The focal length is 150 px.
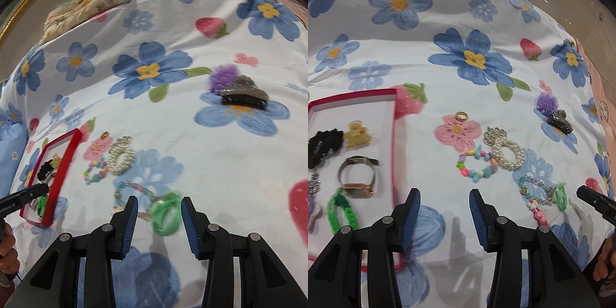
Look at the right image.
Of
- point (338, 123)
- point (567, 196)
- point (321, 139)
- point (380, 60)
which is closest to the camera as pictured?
point (321, 139)

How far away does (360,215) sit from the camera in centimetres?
13.6

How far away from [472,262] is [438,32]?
530mm

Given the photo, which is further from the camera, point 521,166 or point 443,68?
point 443,68

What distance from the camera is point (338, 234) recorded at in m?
0.049

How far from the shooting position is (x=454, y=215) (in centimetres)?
16.8

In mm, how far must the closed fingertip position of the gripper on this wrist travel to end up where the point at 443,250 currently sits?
73

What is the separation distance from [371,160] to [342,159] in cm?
5.8

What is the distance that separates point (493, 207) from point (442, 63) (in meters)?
0.373

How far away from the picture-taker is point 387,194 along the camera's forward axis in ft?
0.535

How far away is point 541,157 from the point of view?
0.866 feet

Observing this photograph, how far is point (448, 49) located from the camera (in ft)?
1.174

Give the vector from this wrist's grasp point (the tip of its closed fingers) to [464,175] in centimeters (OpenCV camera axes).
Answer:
(1.9, -0.7, 7.4)

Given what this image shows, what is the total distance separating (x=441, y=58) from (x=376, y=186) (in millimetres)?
363

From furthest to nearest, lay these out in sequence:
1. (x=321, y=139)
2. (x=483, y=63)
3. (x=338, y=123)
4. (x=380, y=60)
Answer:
1. (x=483, y=63)
2. (x=380, y=60)
3. (x=338, y=123)
4. (x=321, y=139)

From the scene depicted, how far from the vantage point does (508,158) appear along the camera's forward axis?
0.771ft

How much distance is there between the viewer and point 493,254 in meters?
0.147

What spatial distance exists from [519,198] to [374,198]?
0.677 feet

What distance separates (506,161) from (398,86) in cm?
26.0

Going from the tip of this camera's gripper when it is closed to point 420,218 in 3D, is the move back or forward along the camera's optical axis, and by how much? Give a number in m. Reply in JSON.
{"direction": "forward", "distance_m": 0.026}

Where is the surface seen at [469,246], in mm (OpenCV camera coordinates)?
(12, 108, 148)

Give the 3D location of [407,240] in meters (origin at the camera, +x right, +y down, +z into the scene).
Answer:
(-0.030, 0.050, 0.068)

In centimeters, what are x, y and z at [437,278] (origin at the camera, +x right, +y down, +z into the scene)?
(-2.2, 13.9, 11.6)

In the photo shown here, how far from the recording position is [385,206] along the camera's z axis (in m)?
0.154

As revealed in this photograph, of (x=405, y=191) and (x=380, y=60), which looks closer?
(x=405, y=191)

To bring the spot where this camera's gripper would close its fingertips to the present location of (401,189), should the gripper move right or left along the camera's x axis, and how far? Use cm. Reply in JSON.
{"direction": "left", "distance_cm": 6.0}

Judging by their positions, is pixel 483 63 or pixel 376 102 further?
pixel 483 63
